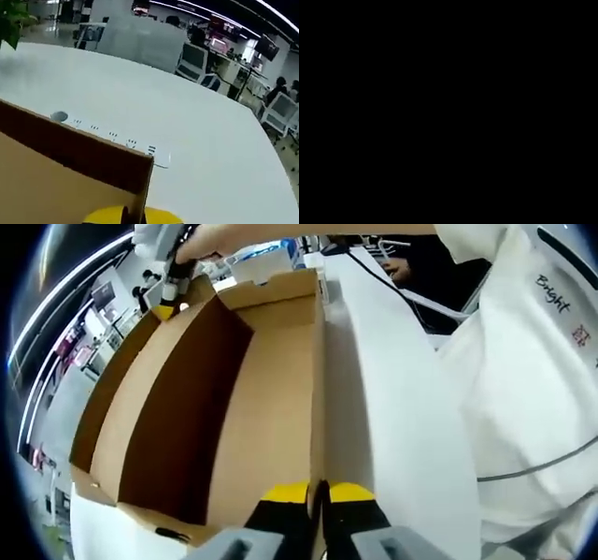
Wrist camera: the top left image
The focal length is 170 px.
Query: Tell me the distance from the camera to point (87, 168).
Result: about 13.3 centimeters
Query: More than 16 centimeters between the camera and the table @ (215, 177)?
Result: yes
Query: Estimate the distance between the camera and point (261, 200).
Result: about 28.0 centimeters
Query: between point (73, 84) and point (264, 88) which is further from camera
Result: point (264, 88)
Query: Does the camera see point (62, 74) from a shorter distance than point (102, 191)?
Result: no
Query: Could you tell me how far apart the table @ (215, 177) and point (87, 168) really are?
Result: about 27.8 centimeters
Query: How much distance separates the camera from point (198, 118)?
Result: about 50.4 centimeters
